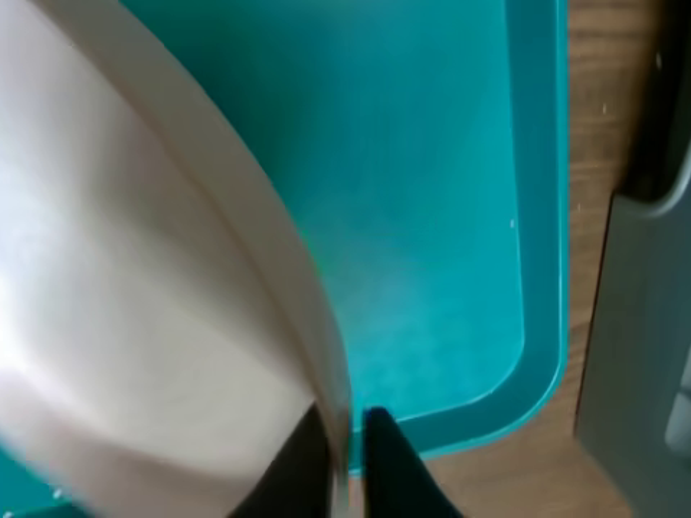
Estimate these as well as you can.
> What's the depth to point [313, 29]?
That's 16 cm.
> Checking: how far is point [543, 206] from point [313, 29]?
About 11 cm apart.
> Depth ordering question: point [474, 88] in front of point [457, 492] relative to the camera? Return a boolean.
True
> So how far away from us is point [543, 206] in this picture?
Approximately 19 cm.
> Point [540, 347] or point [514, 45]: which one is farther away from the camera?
I'd go with point [540, 347].
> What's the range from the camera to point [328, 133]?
I'd say 17 cm.
